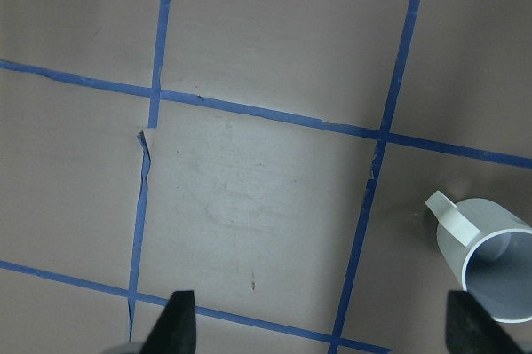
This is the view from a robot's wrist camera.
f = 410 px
Taken left-right from the claw, the handle is located 0.13 m right.
Measured along the approach axis, the fingertips are short of the cup by 0.23 m.
With the gripper as reference, the cup sits to the right.
